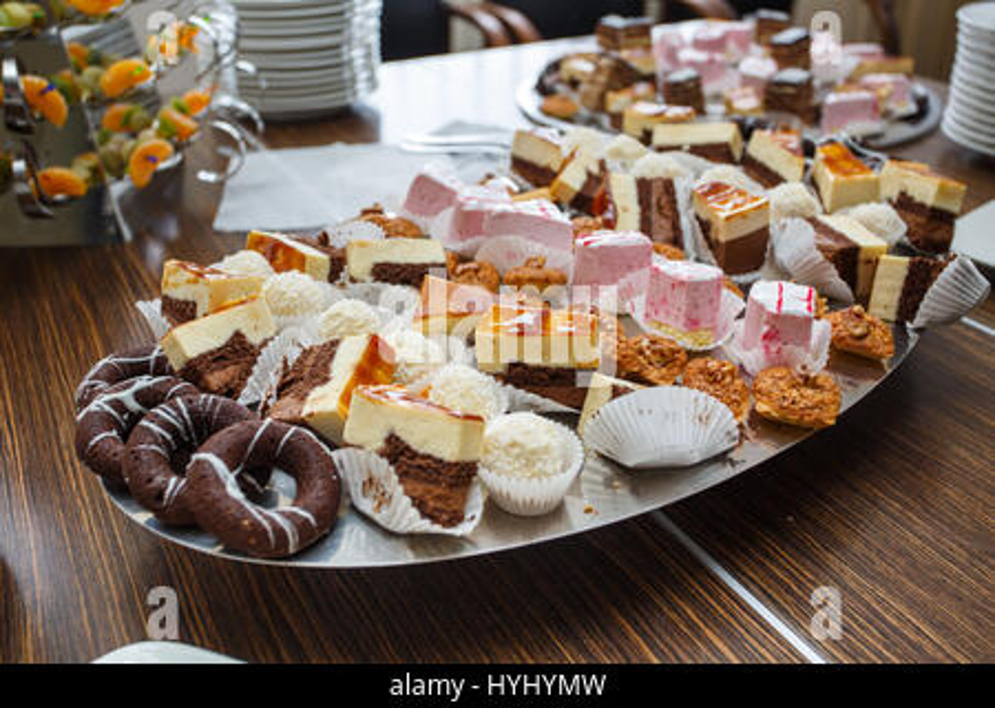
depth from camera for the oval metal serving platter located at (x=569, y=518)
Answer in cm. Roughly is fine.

Approximately 58 centimeters.

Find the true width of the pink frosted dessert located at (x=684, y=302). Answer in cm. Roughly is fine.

The pink frosted dessert located at (x=684, y=302): about 5 centimeters.

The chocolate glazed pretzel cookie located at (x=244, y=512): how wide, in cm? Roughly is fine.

I'd put it at 7 centimeters.

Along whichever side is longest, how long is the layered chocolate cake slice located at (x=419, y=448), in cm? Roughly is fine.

It's 7 centimeters long.

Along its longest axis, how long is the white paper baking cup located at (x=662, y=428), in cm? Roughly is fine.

Approximately 7 centimeters.

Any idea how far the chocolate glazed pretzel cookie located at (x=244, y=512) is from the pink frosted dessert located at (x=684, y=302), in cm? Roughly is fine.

~28 centimeters

